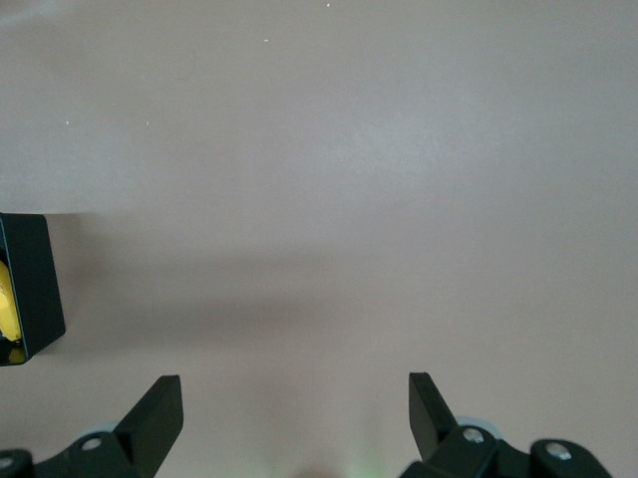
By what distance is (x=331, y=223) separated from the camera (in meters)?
0.66

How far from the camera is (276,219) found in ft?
2.17

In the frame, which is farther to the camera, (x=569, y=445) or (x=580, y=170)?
(x=580, y=170)

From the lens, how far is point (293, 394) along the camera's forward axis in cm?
70.1

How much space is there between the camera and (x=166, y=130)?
64.9 centimetres

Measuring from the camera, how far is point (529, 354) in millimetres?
673

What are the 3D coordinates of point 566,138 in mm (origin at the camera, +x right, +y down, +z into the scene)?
(401, -167, 625)

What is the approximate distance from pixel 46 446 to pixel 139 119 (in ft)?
2.11

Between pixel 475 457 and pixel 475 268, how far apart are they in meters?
0.61

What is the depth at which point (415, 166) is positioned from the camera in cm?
64.1

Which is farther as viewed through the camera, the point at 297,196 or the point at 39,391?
the point at 39,391

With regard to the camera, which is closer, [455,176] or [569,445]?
[569,445]

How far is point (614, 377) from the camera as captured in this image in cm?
67.2

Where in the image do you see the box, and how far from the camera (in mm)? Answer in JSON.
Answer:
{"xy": [31, 289], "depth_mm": 610}

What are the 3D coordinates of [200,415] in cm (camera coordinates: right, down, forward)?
(-22.4, 32.6, 71.3)

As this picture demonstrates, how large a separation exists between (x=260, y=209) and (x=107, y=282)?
309 millimetres

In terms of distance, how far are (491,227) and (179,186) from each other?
0.54 m

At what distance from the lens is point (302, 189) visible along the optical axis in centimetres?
65.3
